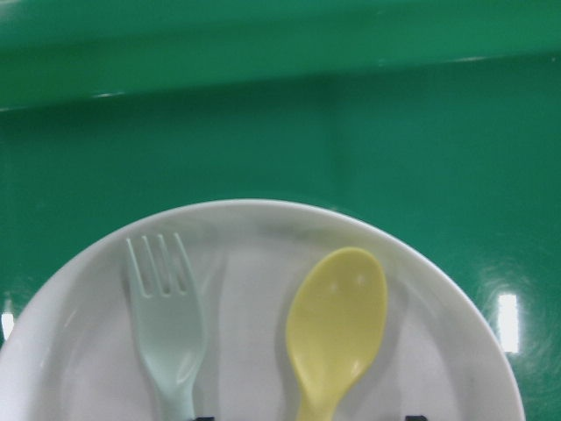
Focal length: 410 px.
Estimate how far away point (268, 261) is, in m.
0.145
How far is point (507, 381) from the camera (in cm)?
13.8
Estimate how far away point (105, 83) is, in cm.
13.7
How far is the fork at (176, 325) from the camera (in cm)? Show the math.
Real span: about 2.6 cm
Edge pixels: (133, 330), (205, 322)
Apparent span = sqrt((205 - 133)^2 + (330 - 322)^2) = 72 px
Distance from the camera = focal length * real span / apparent span = 410 * 2.6 / 72 = 14.8 cm
